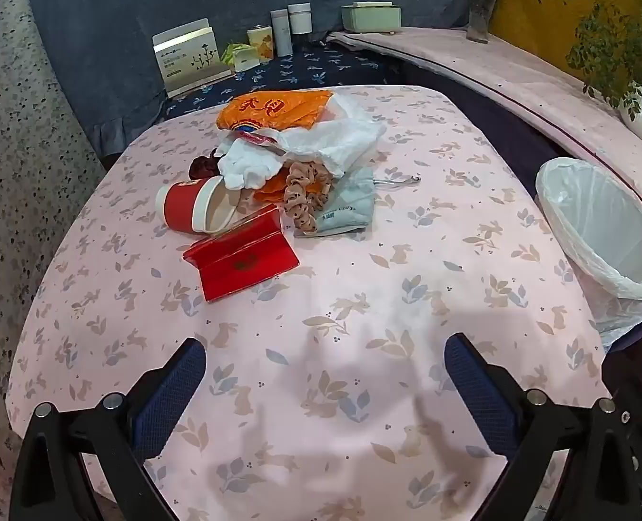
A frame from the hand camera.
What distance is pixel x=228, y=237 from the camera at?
0.238 meters
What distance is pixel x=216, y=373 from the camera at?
0.202 meters
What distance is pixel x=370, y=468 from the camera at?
0.151 meters
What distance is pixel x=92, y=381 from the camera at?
0.195 meters
